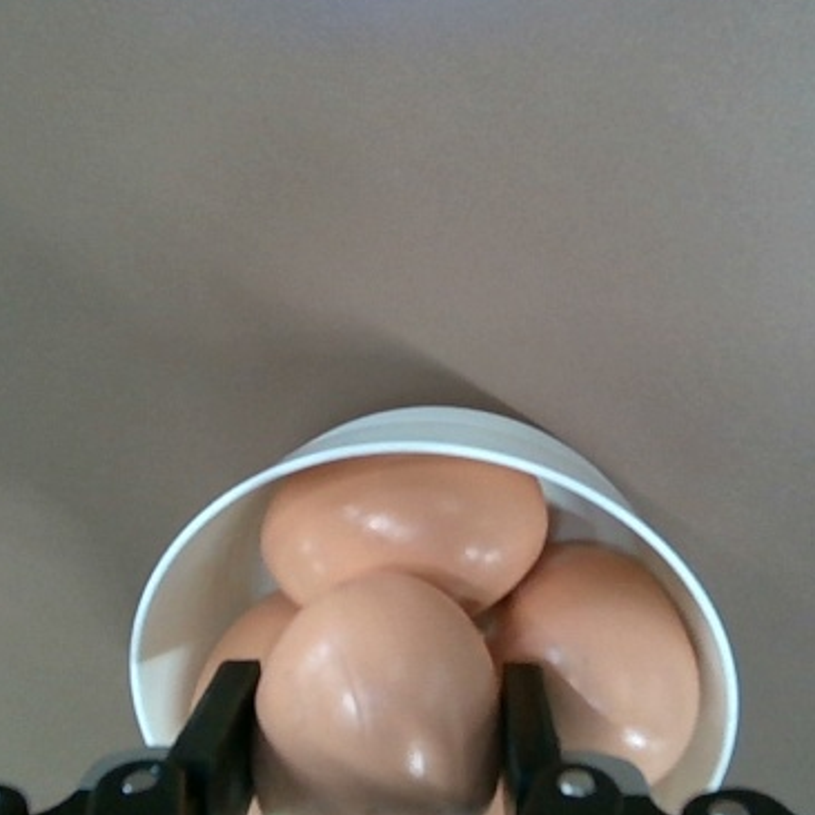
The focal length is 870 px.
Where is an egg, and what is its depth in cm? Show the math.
Pixel: (459, 522)
Edges: (264, 523), (544, 538)
Size in the image = sqrt((544 - 264)^2 + (538 - 523)^2) = 280 px
Real size ≈ 5.6 cm
Depth = focal length * real size / size in the image = 870 * 5.6 / 280 = 17.4 cm
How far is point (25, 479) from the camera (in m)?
0.21
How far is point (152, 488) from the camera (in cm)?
20.7
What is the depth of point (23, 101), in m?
0.17
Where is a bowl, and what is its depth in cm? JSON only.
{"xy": [210, 573], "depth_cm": 18.1}
